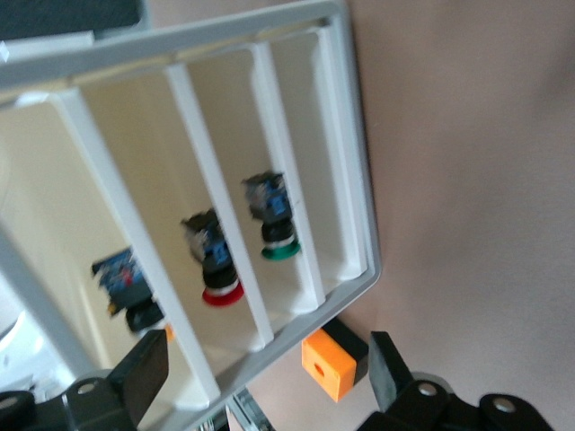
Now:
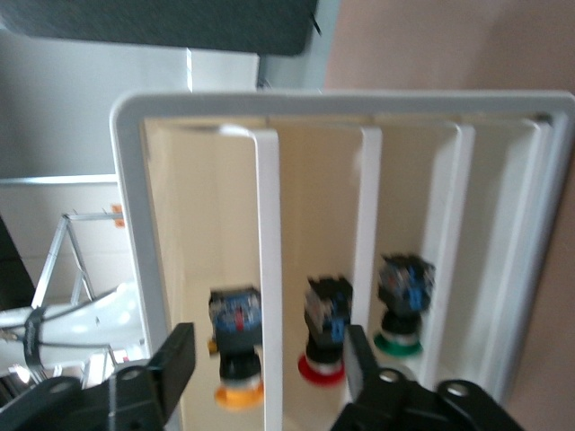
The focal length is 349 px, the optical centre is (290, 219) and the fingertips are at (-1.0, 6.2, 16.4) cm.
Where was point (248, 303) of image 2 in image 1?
[129, 260]
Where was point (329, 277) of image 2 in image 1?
[199, 213]
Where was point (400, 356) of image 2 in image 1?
[285, 257]
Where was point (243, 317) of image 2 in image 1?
[129, 273]
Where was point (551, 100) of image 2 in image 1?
[320, 5]
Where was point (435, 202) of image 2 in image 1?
[264, 119]
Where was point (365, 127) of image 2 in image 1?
[169, 66]
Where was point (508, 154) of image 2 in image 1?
[312, 59]
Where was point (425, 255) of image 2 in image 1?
[275, 167]
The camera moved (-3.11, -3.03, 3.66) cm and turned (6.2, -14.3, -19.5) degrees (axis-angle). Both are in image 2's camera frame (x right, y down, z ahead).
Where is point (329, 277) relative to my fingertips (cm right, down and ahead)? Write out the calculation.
Same point in image 1: (199, 213)
Lens distortion: small
Without the rotation = (199, 213) rotated by (-6.2, 14.3, 19.5) degrees = (287, 235)
Shift in x = 287 − 329 = -42 px
Pixels from centre = 287 − 290 = -3 px
Depth = (focal length × move right − pixels from centre × move ahead) ÷ shift = (349 × (-3.11) − (-3) × 3.66) ÷ (-42) = (-1085.39 − (-10.98)) ÷ (-42) = -1074.41 ÷ (-42) = 25.6 cm
Right of the camera = (x − centre x) × depth ÷ focal length = (329 − 290) × 25.6 ÷ 349 = 2.9 cm
Down from the camera = (y − centre y) × depth ÷ focal length = (277 − 219) × 25.6 ÷ 349 = 4.3 cm
From the fingertips = (right, down, depth) − fingertips = (2.9, 4.3, 25.6) − (-1.0, 6.2, 16.4) = (3.9, -1.9, 9.2) cm
Would the fingertips close on that exact spot? no
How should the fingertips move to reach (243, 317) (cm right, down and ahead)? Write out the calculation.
Same point in image 1: (129, 273)
Lens distortion: small
Without the rotation = (129, 273) rotated by (-6.2, 14.3, 19.5) degrees = (209, 266)
Shift in y = 266 − 317 = -51 px
Pixels from centre = 266 − 219 = 47 px
Depth = (focal length × move down − pixels from centre × move ahead) ÷ shift = (349 × (-3.03) − 47 × 3.66) ÷ (-51) = (-1057.47 − 172.02) ÷ (-51) = -1229.49 ÷ (-51) = 24.1 cm
Right of the camera = (x − centre x) × depth ÷ focal length = (243 − 290) × 24.1 ÷ 349 = -3.2 cm
Down from the camera = (y − centre y) × depth ÷ focal length = (317 − 219) × 24.1 ÷ 349 = 6.8 cm
From the fingertips = (right, down, depth) − fingertips = (-3.2, 6.8, 24.1) − (-1.0, 6.2, 16.4) = (-2.2, 0.6, 7.7) cm
Would the fingertips close on that exact spot? no
